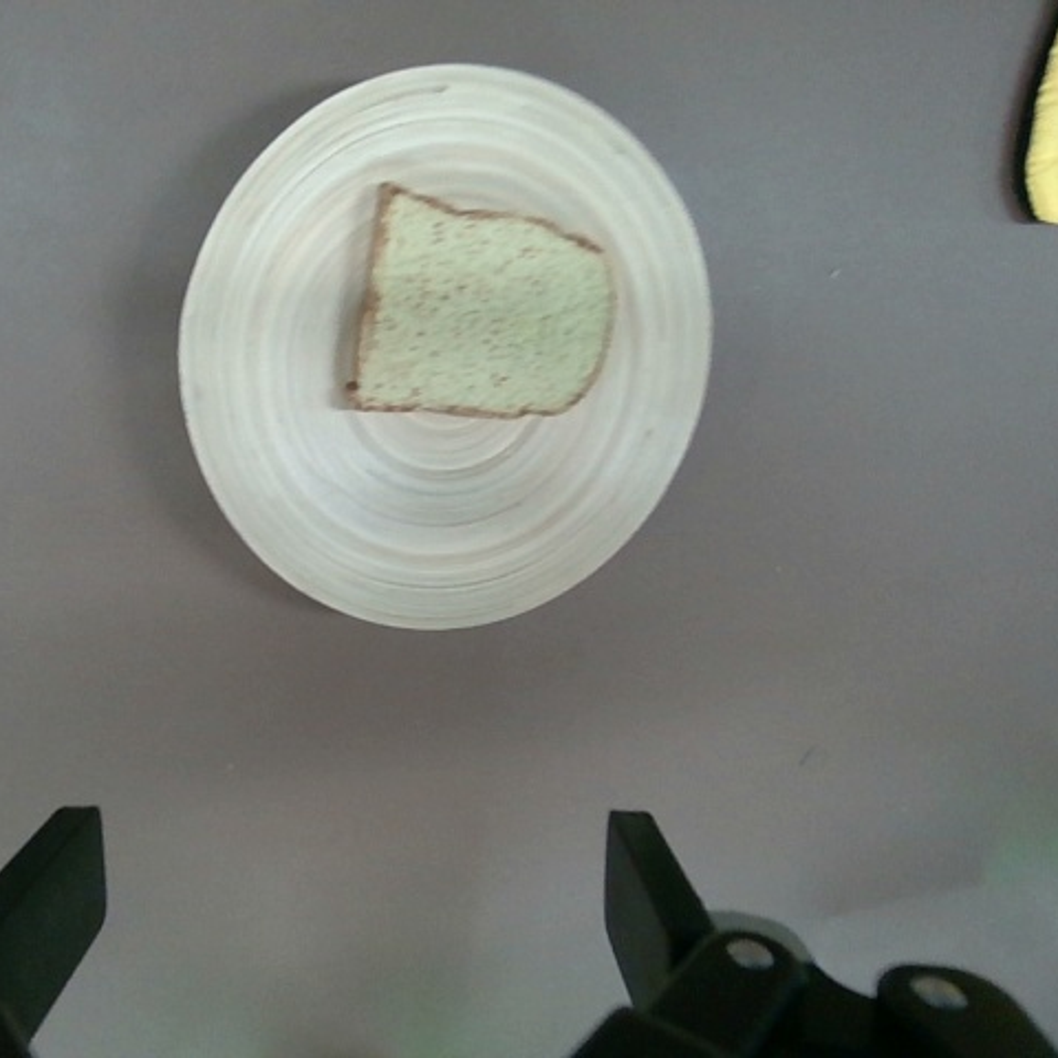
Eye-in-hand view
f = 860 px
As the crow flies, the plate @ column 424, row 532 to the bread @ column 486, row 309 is 0.13m.
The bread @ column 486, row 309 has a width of 0.14m.
